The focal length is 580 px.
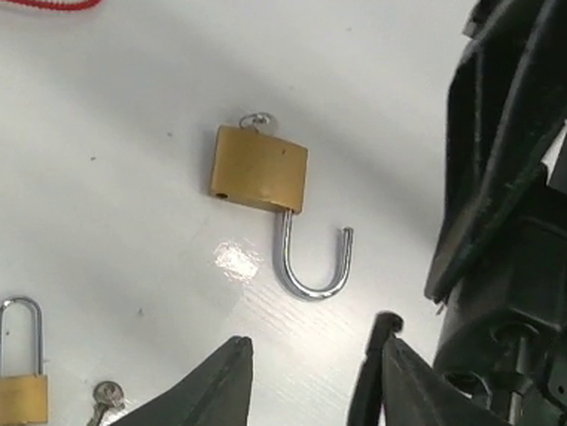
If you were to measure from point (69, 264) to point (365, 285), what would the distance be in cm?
20.4

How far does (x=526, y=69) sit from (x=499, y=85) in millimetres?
39

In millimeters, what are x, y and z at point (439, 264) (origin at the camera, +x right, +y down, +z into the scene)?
(50, 16, 180)

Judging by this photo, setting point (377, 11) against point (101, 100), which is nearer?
point (101, 100)

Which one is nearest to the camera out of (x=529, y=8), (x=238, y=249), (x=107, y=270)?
(x=529, y=8)

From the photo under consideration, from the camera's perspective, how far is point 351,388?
391mm

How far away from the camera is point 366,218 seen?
1.483 feet

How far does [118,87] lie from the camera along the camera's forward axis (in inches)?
16.48

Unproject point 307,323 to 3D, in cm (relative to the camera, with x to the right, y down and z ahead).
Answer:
(1.7, 7.7, 39.8)

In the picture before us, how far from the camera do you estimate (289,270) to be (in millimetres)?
402

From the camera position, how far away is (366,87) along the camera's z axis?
50.6 centimetres

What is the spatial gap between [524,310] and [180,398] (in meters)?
0.092

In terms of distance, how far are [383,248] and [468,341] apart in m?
0.294

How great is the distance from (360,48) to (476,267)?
1.276 ft

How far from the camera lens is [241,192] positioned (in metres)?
0.403

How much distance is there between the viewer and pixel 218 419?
104mm

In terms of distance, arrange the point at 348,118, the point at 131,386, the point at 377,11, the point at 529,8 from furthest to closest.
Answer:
1. the point at 377,11
2. the point at 348,118
3. the point at 131,386
4. the point at 529,8

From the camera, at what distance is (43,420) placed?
0.308m

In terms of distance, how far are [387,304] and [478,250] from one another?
27.0cm

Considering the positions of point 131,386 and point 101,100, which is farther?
point 101,100

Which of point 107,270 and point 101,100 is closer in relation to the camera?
point 107,270

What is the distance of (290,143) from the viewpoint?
1.402 feet

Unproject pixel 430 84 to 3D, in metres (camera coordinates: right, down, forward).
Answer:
(0.136, -0.118, 0.538)
